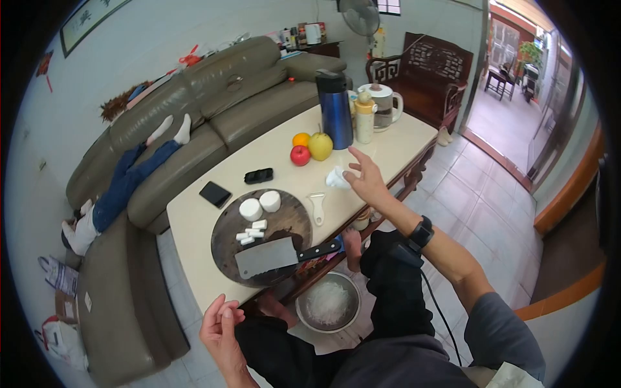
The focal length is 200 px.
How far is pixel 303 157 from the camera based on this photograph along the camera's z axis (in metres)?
0.690

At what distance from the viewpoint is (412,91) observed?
1244 mm

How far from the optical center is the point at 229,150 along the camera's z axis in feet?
3.751

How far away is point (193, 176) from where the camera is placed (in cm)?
105.7

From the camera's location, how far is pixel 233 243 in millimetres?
544

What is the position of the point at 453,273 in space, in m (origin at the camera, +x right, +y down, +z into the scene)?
(0.262, 0.125, 0.278)

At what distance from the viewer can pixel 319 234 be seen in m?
0.565

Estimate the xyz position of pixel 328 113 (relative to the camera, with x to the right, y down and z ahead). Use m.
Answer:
(0.070, -0.326, 0.656)

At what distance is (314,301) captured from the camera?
0.868 meters

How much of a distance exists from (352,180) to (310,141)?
37.1cm

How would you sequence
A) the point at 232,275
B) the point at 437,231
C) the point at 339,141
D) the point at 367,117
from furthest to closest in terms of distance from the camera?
1. the point at 339,141
2. the point at 367,117
3. the point at 232,275
4. the point at 437,231

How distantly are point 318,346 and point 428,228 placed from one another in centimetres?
79.1

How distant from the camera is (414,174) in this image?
3.301 feet

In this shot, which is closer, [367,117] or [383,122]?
[367,117]

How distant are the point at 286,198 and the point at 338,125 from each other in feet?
1.085

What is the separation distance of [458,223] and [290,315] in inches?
42.47

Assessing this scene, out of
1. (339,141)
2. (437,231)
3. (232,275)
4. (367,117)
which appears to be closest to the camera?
(437,231)

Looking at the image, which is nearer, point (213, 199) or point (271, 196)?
point (271, 196)

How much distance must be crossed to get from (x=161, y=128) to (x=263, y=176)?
1352 millimetres

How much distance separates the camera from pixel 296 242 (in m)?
0.520

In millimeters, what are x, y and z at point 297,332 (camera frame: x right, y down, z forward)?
(-57, 617, 818)

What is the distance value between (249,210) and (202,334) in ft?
1.221
